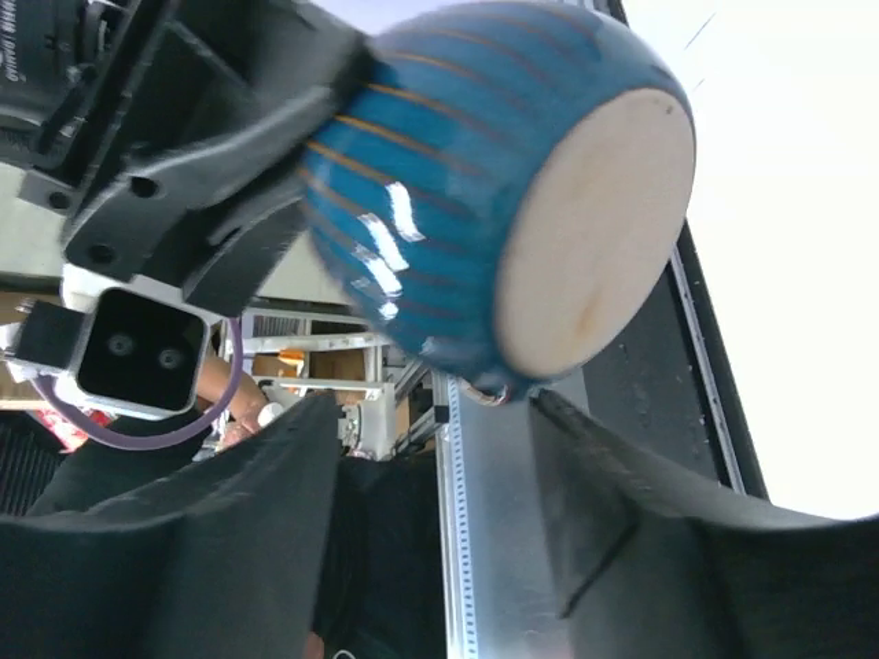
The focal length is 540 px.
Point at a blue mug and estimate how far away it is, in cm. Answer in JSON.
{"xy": [501, 181], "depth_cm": 9.7}
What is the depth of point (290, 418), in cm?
11.5
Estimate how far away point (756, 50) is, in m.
0.356
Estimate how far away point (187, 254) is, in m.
0.172
